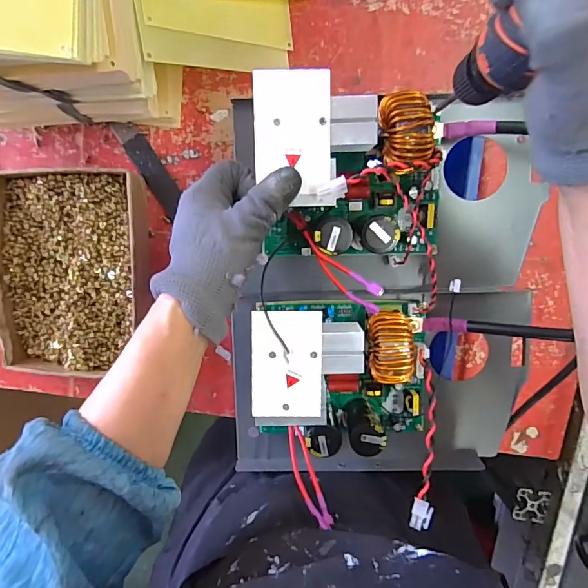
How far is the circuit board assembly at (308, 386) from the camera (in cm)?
35.1
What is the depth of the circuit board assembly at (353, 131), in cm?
32.3
